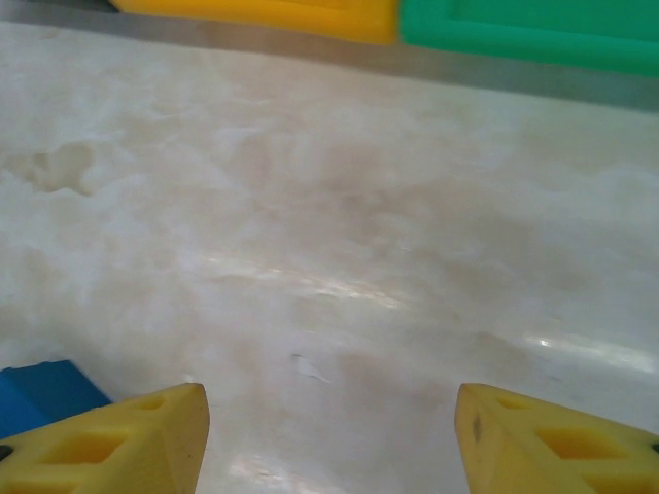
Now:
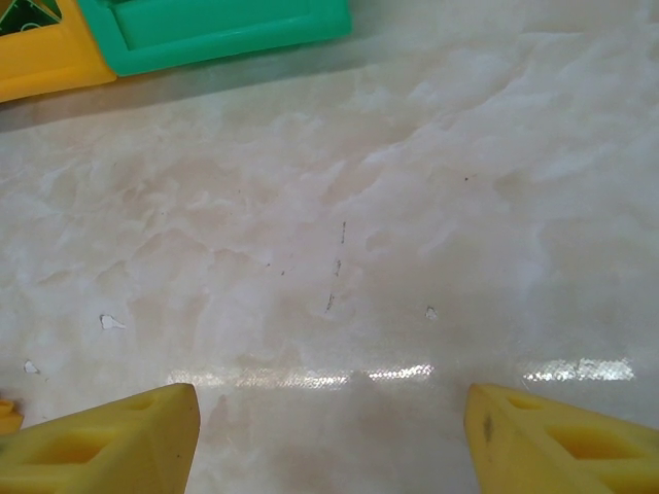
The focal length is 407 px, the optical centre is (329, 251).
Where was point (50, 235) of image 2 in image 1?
[228, 219]
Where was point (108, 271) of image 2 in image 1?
[311, 300]
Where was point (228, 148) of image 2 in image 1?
[519, 189]
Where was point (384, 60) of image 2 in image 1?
out of view
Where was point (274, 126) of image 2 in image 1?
[601, 180]
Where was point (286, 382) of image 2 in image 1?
out of view
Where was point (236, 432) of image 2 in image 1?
out of view
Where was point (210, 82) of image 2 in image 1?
[504, 73]
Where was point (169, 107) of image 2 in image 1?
[430, 90]
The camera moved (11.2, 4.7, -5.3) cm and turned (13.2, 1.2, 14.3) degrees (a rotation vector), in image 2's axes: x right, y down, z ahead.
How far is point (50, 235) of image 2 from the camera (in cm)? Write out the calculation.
Same point in image 1: (228, 219)
Lens distortion: small
Corrected for the turn = (228, 219) rotated by (-13.2, -1.2, -14.3) degrees = (224, 340)
Disparity in x = 224 - 50 = 174 px
Pixels from centre = 224 - 329 = -105 px
Depth = (focal length * move right - pixels from centre * move ahead) / disparity = (407 * 11.2 - (-105) * (-5.3)) / 174 = (4558.4 - 556.5) / 174 = 4001.9 / 174 = 23.0 cm
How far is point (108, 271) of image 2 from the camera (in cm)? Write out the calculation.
Same point in image 1: (311, 300)
Lens distortion: small
Corrected for the turn = (311, 300) rotated by (-13.2, -1.2, -14.3) degrees = (327, 403)
Disparity in x = 327 - 108 = 219 px
Pixels from centre = 327 - 329 = -2 px
Depth = (focal length * move right - pixels from centre * move ahead) / disparity = (407 * 11.2 - (-2) * (-5.3)) / 219 = (4558.4 - 10.6) / 219 = 4547.8 / 219 = 20.8 cm
